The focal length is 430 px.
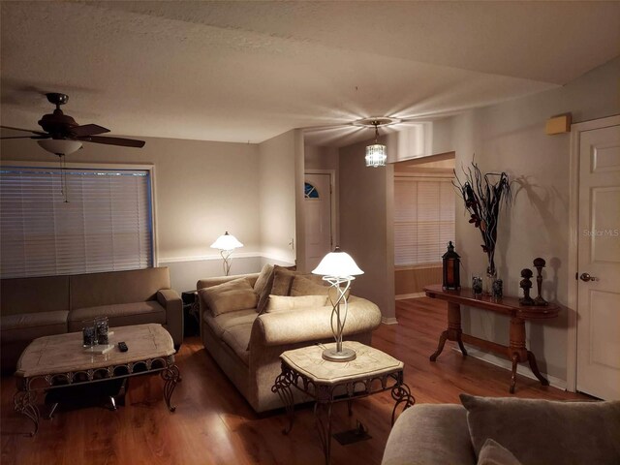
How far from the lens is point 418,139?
16.9ft

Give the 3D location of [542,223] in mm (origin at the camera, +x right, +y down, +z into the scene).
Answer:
(2024, -80, 3736)

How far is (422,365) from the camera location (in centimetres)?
424

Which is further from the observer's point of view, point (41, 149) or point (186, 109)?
point (41, 149)

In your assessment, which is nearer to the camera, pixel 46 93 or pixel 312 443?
pixel 312 443

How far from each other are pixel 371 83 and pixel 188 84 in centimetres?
144

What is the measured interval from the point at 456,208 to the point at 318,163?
2.49 metres

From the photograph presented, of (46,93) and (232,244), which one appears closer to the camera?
(46,93)

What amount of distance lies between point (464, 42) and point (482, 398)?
6.83 ft

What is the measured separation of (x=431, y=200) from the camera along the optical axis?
306 inches

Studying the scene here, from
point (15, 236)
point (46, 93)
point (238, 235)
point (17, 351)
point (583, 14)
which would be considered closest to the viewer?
point (583, 14)

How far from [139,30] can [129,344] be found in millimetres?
2313

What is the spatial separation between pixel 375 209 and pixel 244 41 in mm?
3691

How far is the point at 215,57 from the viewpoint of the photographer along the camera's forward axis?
280cm

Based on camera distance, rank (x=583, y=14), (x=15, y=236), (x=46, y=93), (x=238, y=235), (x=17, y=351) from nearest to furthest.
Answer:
(x=583, y=14) < (x=46, y=93) < (x=17, y=351) < (x=15, y=236) < (x=238, y=235)

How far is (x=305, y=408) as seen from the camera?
3.31 metres

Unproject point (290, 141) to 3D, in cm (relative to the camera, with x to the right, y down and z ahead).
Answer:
(-24, -110, 523)

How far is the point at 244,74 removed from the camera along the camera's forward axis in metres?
3.14

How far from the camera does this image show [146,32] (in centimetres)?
239

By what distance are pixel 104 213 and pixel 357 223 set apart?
3.42 m

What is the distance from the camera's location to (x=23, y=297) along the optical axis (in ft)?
15.2

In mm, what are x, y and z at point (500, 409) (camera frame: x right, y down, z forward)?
(622, 577, 1404)

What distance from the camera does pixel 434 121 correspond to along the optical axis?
4.85m
